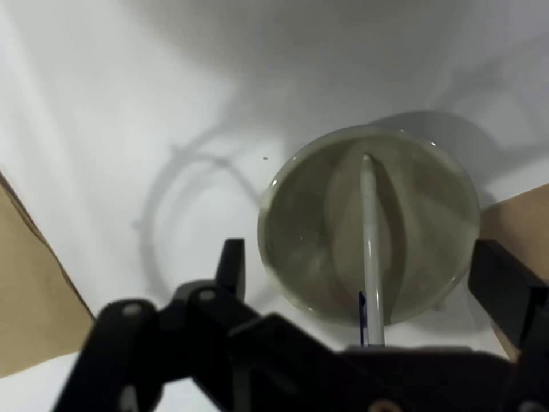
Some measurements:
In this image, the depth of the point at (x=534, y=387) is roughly 7.4cm.
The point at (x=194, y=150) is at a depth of 30.1cm.
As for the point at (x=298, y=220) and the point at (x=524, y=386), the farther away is the point at (x=298, y=220).
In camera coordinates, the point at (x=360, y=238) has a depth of 31.7cm.
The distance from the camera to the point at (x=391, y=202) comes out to 30.8cm.
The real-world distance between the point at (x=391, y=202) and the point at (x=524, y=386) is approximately 24.1cm.
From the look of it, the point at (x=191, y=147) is 30.0cm from the camera.
